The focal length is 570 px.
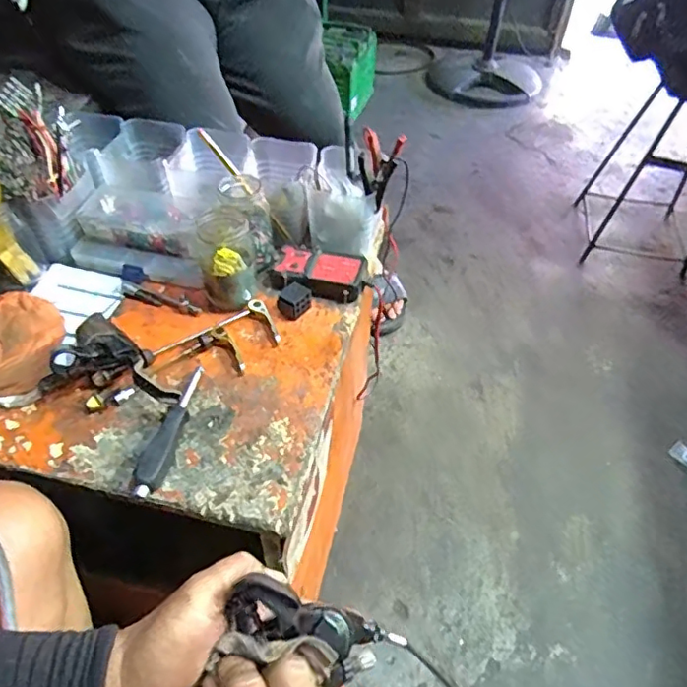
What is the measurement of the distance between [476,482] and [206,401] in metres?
0.640

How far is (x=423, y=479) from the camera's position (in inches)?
41.53

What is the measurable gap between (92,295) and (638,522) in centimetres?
94.1

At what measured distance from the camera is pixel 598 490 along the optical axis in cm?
102.9

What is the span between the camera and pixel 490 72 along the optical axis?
208.6 centimetres

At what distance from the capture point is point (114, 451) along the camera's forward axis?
535 mm

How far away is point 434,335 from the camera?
50.64 inches

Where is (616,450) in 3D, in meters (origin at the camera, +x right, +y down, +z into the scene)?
(0.522, 0.204, 1.091)

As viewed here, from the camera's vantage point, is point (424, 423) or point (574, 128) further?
point (574, 128)

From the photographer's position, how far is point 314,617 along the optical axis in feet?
1.189

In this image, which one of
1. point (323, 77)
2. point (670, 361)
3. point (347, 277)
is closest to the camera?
point (347, 277)

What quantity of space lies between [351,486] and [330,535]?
126 millimetres

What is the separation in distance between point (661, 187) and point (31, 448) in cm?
179.5

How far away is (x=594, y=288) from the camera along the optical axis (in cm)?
139.1

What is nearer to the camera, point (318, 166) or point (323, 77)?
point (318, 166)

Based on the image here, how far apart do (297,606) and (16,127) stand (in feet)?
2.083

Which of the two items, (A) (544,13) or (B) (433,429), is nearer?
(B) (433,429)

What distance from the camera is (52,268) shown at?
0.688 metres

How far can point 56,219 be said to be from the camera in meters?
0.672

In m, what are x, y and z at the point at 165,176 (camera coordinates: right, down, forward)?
(-0.221, -0.207, 0.710)

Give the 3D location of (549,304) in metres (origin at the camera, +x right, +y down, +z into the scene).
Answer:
(0.484, -0.091, 1.342)

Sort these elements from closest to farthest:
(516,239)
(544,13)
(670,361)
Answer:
1. (670,361)
2. (516,239)
3. (544,13)

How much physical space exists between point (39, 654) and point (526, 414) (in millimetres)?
972
